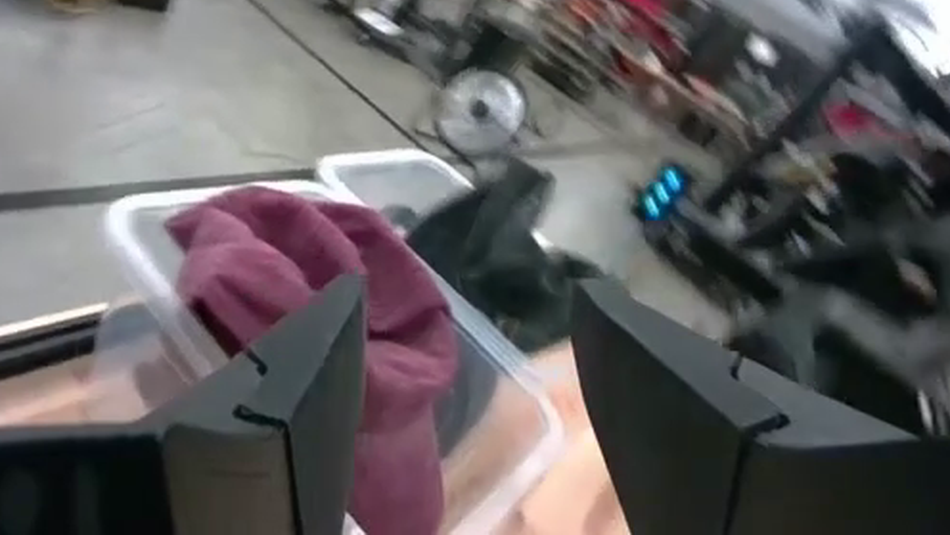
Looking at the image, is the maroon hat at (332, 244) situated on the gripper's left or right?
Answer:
Left
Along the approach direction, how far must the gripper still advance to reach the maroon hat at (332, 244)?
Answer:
Approx. 0.256m
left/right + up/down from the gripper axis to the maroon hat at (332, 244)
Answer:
Left 0.066m; down 0.105m
